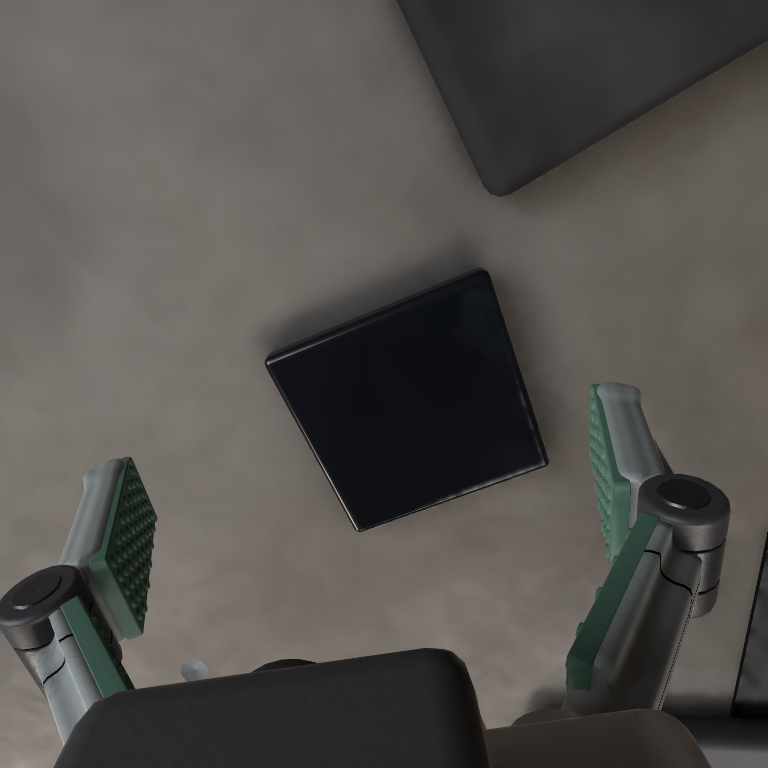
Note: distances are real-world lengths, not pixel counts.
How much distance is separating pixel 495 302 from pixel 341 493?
0.329 feet

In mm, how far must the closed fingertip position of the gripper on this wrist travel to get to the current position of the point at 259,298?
74

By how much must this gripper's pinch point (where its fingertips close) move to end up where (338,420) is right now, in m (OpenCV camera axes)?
(-0.012, -0.007, 0.041)

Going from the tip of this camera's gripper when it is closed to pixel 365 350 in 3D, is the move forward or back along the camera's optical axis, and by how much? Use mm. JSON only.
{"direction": "forward", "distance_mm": 30}

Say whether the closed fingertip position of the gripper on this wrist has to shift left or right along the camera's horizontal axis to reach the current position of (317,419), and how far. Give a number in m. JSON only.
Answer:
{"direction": "left", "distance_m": 0.020}

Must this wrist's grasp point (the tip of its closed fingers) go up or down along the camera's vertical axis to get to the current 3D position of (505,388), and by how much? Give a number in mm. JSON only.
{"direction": "up", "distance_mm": 20}

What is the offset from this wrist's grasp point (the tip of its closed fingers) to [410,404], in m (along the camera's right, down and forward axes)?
(0.016, -0.014, 0.039)

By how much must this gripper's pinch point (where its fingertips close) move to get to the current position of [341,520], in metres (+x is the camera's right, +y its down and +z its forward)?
(-0.013, 0.041, 0.073)

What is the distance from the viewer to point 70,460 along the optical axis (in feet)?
0.695

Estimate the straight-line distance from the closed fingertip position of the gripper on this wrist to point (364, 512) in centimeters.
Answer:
6.9

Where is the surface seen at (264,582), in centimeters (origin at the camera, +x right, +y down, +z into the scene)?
(-5.8, 9.6, 24.3)

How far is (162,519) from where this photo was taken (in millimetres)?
226

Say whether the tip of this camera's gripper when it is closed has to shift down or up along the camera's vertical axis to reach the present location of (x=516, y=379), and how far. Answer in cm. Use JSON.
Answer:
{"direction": "up", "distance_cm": 2.3}

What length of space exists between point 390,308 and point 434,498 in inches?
3.36

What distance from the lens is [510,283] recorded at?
0.189 metres

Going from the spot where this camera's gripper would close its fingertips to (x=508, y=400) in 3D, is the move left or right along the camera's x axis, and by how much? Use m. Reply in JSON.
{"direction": "right", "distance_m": 0.055}

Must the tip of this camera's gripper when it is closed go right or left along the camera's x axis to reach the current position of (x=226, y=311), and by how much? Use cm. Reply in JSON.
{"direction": "left", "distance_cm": 5.3}

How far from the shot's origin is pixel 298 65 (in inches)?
6.22

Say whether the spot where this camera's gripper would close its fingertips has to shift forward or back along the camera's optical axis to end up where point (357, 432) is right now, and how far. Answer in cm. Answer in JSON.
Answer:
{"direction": "forward", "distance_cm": 4.4}

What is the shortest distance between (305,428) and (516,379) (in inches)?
3.33
